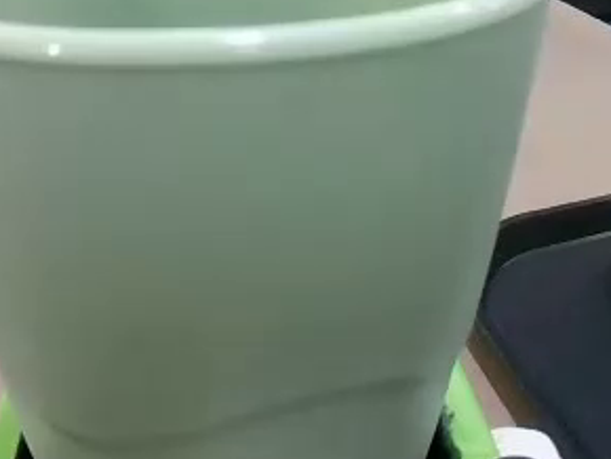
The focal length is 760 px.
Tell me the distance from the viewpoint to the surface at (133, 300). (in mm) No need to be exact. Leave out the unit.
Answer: 66
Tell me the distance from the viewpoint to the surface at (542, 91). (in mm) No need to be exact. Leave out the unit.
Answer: 527
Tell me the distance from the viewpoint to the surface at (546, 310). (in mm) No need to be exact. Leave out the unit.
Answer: 320
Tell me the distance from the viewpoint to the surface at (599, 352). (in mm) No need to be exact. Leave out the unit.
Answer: 294
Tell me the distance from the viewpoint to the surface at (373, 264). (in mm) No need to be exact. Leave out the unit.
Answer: 69
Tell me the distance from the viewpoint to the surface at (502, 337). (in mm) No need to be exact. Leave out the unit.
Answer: 300
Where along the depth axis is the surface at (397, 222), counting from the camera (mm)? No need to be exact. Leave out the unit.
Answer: 67
